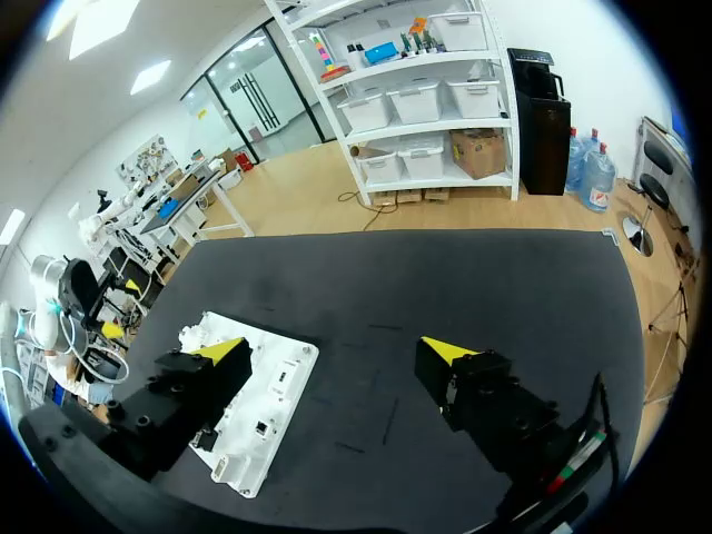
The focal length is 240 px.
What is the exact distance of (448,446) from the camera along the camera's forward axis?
162 mm

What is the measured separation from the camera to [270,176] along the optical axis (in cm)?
296.8

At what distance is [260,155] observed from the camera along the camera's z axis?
11.301ft

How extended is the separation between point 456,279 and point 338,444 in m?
0.253

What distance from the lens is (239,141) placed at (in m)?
3.270

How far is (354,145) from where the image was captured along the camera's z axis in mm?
1420

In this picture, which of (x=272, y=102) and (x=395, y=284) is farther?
(x=272, y=102)

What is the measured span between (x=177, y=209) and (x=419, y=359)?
6.130 ft

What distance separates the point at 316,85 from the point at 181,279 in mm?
1235

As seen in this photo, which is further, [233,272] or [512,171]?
[512,171]

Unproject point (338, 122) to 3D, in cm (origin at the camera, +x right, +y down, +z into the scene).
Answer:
(-3.3, -87.1, 130.5)

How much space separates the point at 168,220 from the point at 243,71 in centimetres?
260.0

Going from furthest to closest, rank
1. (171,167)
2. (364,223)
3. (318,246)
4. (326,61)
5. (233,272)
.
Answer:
(171,167) → (364,223) → (326,61) → (233,272) → (318,246)

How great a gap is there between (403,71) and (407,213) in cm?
104.2

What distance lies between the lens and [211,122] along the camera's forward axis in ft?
9.914

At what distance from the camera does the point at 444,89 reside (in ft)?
3.432

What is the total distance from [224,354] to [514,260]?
13.43 inches

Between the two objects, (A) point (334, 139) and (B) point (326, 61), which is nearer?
(B) point (326, 61)

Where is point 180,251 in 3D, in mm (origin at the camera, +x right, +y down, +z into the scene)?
(-2056, -114, 2458)

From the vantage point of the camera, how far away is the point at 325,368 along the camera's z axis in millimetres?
280

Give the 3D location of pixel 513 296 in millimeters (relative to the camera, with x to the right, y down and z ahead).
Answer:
(211, 44, 236)

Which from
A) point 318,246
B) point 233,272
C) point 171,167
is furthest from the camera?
point 171,167

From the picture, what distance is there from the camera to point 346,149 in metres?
1.403
